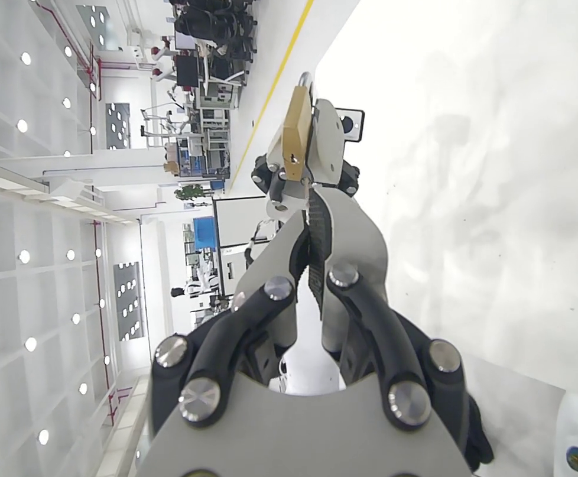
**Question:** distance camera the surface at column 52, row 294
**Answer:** ~460 centimeters

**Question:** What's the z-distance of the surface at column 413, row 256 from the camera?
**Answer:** ~45 centimeters

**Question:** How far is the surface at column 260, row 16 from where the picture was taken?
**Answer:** ~339 centimeters

